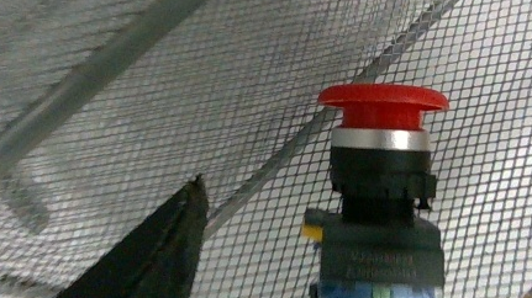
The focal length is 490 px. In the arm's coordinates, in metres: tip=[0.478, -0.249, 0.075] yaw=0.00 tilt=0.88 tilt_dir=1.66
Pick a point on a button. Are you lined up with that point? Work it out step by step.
Button: at (380, 200)
Going straight down, the gripper lands at: (361, 200)
Offset right in the image ≈ 0.005 m
Offset up in the image ≈ 0.000 m
Image right, in the arm's axes = (cos(yaw), sin(yaw)) = (cos(0.00), sin(0.00)) = (1.000, 0.000)
Image up, in the arm's axes = (-sin(yaw), cos(yaw)) = (0.000, 1.000)
Move = offset right · image right + offset up · image up = 0.005 · (1.000, 0.000) + 0.000 · (0.000, 1.000) = (0.005, 0.000) m
Goal = tip + move = (0.478, -0.249) + (0.005, 0.000) = (0.483, -0.249) m
Distance to move = √(0.005² + 0.000²) = 0.005 m
Lined up (within 0.02 m)? 0.005 < 0.02, so yes
